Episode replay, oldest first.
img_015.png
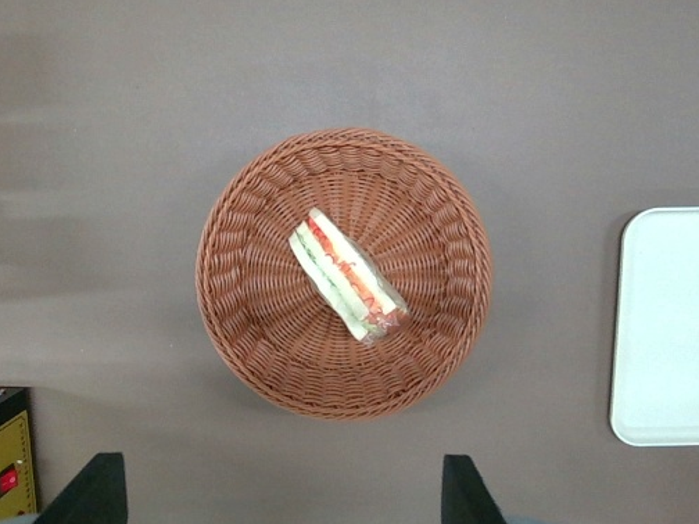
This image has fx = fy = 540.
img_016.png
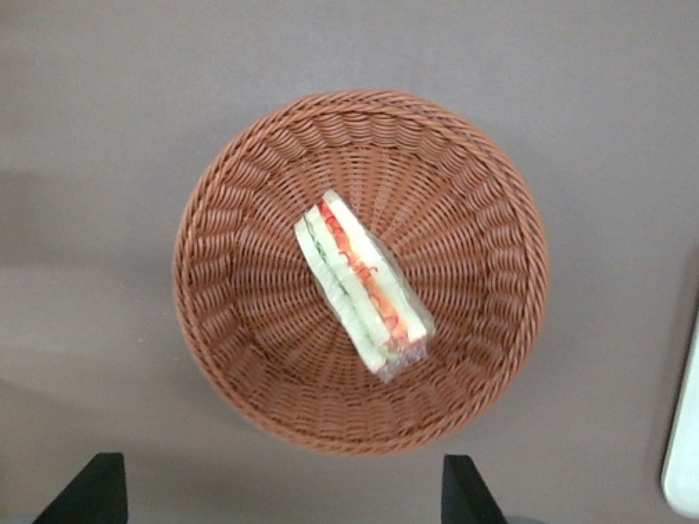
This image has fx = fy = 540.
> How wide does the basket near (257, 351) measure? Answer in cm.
29.0 cm
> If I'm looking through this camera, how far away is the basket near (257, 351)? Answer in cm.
48.0 cm
